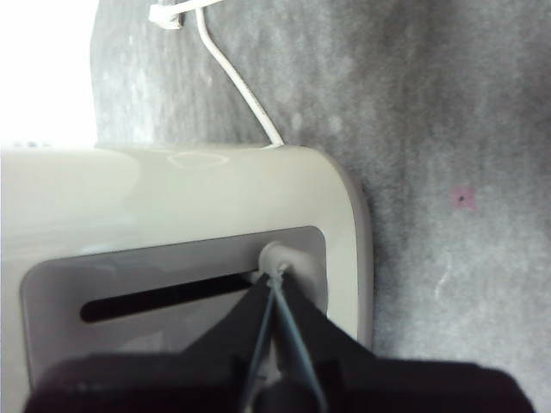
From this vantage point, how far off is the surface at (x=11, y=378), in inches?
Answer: 4.5 in.
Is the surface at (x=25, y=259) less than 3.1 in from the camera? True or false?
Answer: False.
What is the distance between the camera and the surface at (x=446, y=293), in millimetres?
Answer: 177 mm.
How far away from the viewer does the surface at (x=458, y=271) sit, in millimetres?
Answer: 171 mm.
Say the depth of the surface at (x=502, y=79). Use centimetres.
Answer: 14.9 cm.
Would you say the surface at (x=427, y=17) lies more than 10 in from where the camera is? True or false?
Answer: False.
